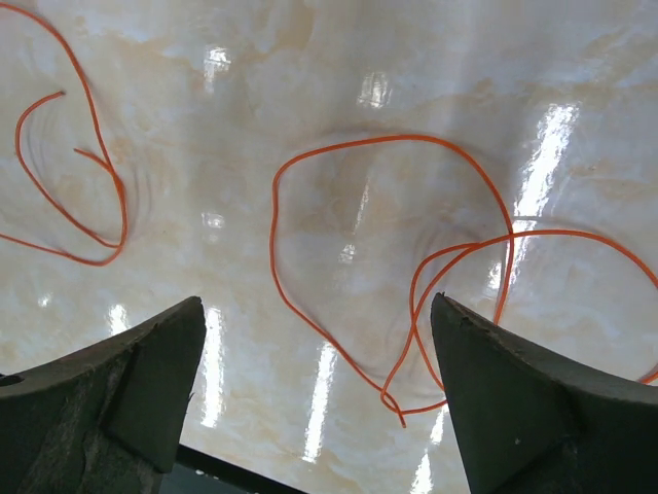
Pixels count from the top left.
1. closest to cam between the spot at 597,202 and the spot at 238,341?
the spot at 597,202
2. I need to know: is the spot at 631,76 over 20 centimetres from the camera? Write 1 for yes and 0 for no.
0
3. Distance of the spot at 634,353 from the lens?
about 18 centimetres
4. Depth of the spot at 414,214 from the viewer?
about 18 centimetres
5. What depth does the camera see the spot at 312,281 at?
about 21 centimetres
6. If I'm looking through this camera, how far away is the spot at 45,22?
about 19 centimetres
